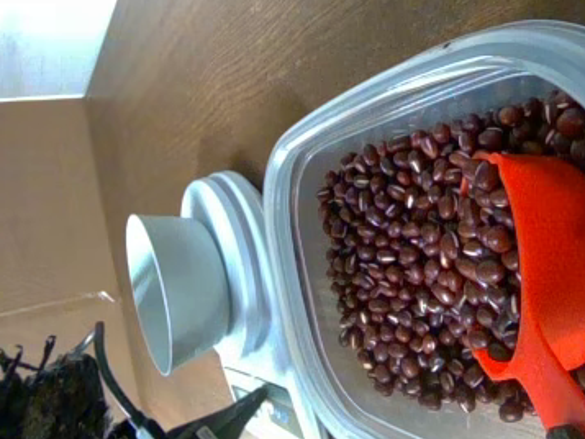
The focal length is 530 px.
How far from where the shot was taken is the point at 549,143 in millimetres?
131

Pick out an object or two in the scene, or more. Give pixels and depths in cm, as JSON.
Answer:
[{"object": "red plastic scoop", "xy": [554, 274], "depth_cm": 11.1}, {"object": "small dark reddish-brown beans", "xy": [403, 249], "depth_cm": 17.9}]

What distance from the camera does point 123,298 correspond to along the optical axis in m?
1.14

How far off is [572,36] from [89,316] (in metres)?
1.17

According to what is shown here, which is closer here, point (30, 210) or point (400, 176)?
point (400, 176)

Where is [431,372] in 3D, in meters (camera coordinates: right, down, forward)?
(0.048, 0.052, 0.179)

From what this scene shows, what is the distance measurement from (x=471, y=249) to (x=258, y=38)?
0.27m

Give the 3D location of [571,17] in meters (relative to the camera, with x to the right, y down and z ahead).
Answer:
(0.090, -0.066, 0.159)

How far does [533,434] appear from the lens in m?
0.15

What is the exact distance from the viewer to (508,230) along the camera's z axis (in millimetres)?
136

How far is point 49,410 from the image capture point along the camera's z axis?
0.09 m

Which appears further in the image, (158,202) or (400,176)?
(158,202)

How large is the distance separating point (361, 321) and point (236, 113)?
266 mm

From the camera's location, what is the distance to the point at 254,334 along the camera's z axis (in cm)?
38.8

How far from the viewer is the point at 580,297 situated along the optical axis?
113mm

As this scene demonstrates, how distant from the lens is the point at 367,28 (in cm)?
25.7

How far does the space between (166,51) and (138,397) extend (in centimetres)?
81.1

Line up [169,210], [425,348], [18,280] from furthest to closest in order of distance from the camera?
[18,280]
[169,210]
[425,348]
